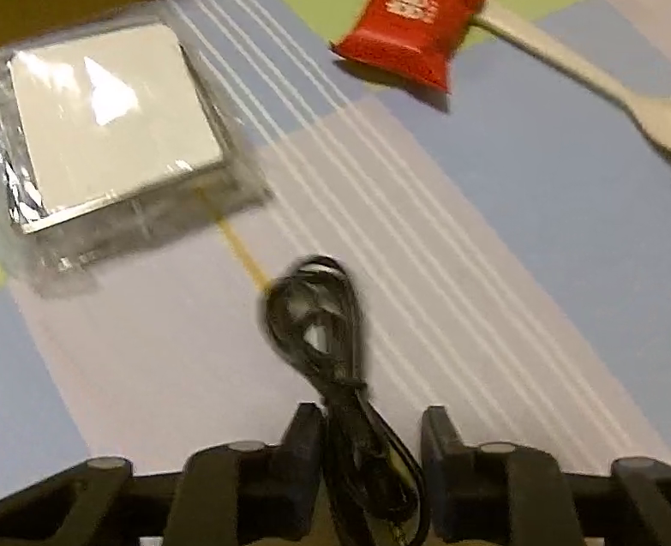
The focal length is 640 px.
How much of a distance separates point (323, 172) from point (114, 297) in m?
0.080

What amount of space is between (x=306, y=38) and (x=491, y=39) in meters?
0.080

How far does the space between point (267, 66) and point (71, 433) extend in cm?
14.8

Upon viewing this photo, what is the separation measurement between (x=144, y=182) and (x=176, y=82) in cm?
3.5

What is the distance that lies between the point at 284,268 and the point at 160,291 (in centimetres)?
3.9

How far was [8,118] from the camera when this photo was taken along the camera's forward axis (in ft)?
0.533

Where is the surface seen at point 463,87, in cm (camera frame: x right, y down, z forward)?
(5.0, -7.3, 23.8)

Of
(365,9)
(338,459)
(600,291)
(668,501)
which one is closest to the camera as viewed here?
(668,501)

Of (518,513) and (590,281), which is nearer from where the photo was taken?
(518,513)

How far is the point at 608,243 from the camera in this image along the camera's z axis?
214 mm

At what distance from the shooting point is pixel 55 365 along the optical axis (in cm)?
17.3

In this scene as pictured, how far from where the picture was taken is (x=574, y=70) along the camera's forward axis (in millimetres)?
248

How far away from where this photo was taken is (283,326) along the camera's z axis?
0.602ft

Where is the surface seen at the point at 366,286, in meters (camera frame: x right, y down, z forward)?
(0.009, 0.004, 0.196)

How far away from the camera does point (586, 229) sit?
0.707 feet

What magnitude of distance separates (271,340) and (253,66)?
0.356 ft

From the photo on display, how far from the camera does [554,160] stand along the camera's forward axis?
228 millimetres

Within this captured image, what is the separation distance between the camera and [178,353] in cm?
18.0

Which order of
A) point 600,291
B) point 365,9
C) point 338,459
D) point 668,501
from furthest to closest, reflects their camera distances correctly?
point 365,9 > point 600,291 > point 338,459 > point 668,501

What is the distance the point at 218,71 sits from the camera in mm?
227

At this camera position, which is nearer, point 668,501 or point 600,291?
point 668,501

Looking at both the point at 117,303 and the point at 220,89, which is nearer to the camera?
the point at 117,303

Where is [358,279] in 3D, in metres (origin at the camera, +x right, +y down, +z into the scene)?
(0.007, 0.002, 0.197)
